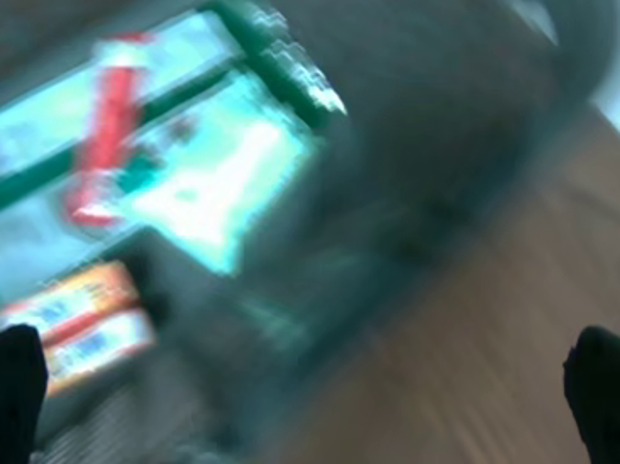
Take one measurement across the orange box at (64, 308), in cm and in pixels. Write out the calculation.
Physical span ≈ 3.2 cm
Opposite edges: (53, 285), (75, 332)
Span in the image = √((75 - 53)² + (332 - 285)²) = 52 px
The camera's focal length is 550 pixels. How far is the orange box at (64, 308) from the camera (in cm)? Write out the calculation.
Distance from the camera = focal length × physical span / span in the image = 550 × 3.2 / 52 = 33.8 cm
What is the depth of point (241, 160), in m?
0.418
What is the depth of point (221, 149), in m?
0.417
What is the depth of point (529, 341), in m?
0.484
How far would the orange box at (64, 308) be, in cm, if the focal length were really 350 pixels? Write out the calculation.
Distance from the camera = focal length × physical span / span in the image = 350 × 3.2 / 52 = 21.5 cm
